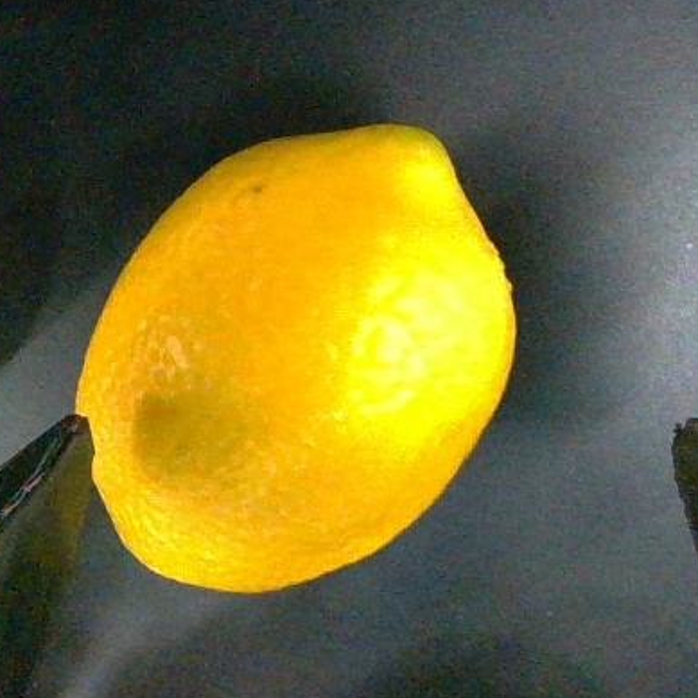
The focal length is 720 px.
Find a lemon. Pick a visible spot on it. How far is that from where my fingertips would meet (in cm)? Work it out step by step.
Where the fingertips would meet: at (376, 445), depth ≈ 10.0 cm
Lemon: at (296, 361), depth ≈ 9.4 cm
Ahead = object depth - fingertip depth = 9.4 - 10.0 = -0.6 cm
Right of the fingertips ≈ -1.1 cm
Down from the fingertips ≈ -1.2 cm
Distance = sqrt(ahead^2 + right^2 + down^2) = sqrt((-0.6)^2 + (-1.1)^2 + (-1.2)^2) = 1.7 cm
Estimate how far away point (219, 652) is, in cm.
17.8
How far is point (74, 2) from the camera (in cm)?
14.4
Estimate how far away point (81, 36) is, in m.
0.146
